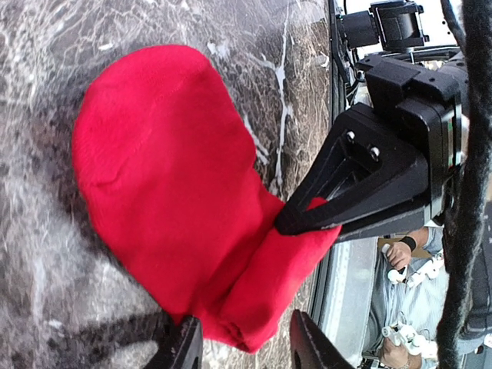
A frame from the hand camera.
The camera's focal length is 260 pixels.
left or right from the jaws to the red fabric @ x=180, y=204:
left
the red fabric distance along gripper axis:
0.7 inches
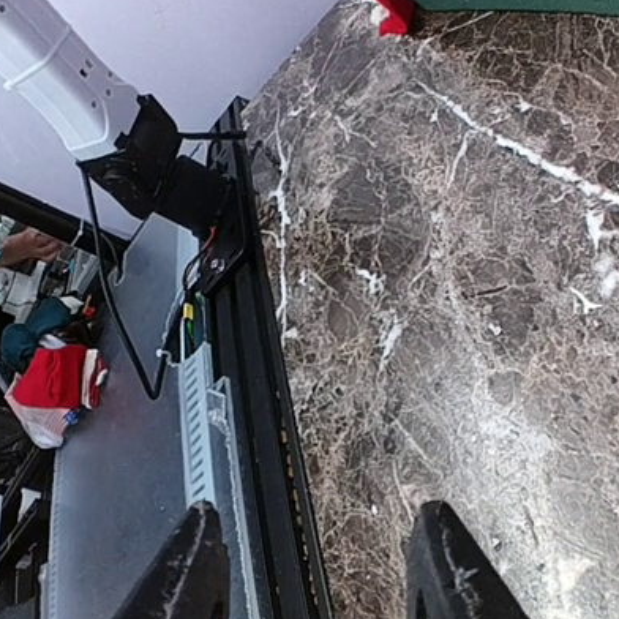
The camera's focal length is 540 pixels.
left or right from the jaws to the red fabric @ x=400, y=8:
right
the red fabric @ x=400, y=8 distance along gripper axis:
15.3 inches
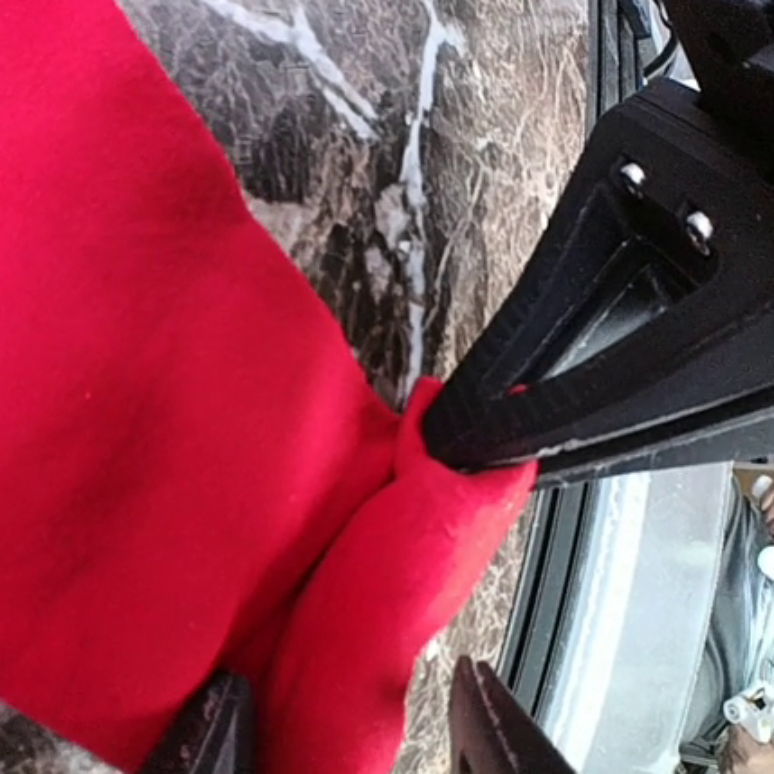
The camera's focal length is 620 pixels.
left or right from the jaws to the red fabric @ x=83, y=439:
left
